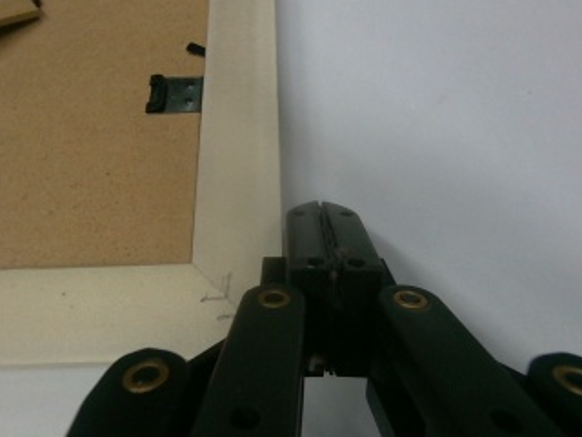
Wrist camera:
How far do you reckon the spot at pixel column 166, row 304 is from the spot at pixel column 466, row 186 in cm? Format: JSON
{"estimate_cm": 9.9}
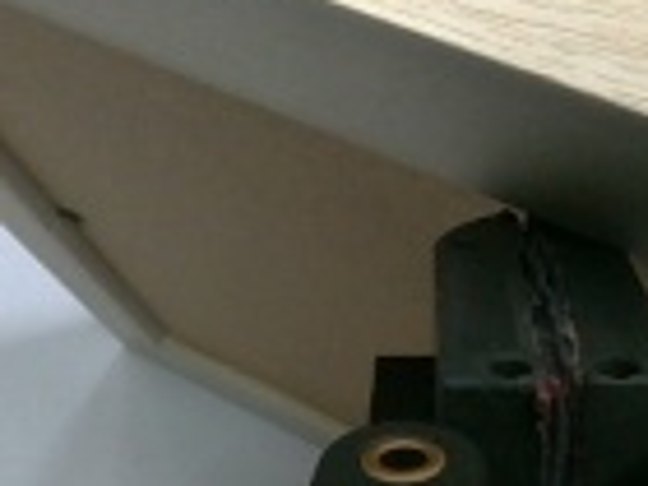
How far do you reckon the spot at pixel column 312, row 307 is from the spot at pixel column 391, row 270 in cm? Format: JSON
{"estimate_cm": 3.7}
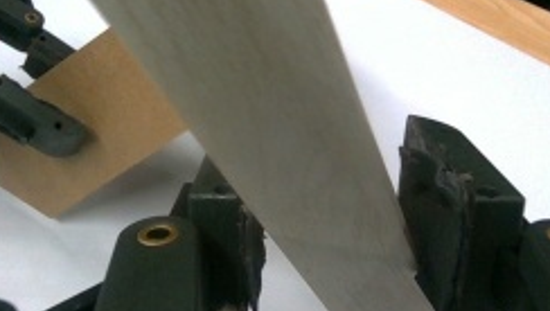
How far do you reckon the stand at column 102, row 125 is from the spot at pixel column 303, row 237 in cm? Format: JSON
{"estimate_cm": 16.0}
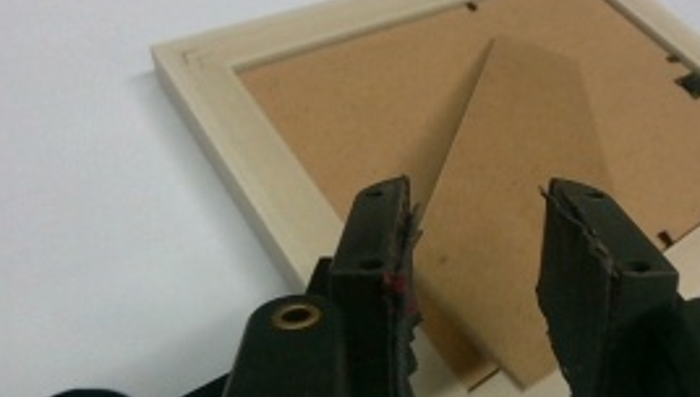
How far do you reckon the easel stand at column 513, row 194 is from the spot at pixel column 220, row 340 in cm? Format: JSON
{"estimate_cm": 10.3}
